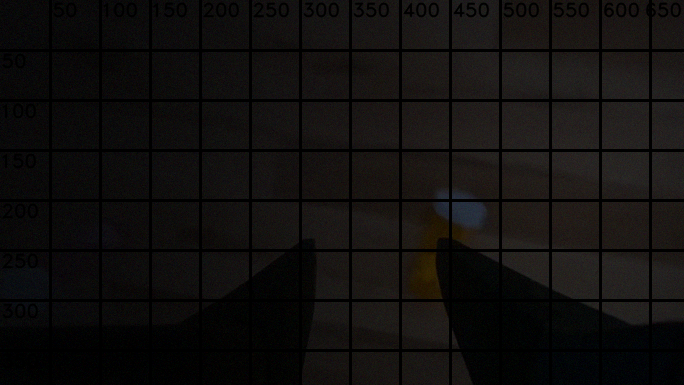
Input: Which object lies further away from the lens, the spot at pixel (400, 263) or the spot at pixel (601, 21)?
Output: spot at pixel (400, 263)
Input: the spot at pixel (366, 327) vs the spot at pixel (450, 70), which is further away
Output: spot at pixel (366, 327)
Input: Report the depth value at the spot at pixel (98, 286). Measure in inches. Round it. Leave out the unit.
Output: 10
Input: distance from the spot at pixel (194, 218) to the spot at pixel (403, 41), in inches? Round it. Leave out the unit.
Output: 6
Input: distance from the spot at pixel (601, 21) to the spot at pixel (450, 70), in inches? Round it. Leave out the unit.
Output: 3
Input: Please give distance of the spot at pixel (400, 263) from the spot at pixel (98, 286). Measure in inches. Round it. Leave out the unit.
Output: 9
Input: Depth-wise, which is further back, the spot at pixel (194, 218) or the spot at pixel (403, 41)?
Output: spot at pixel (194, 218)
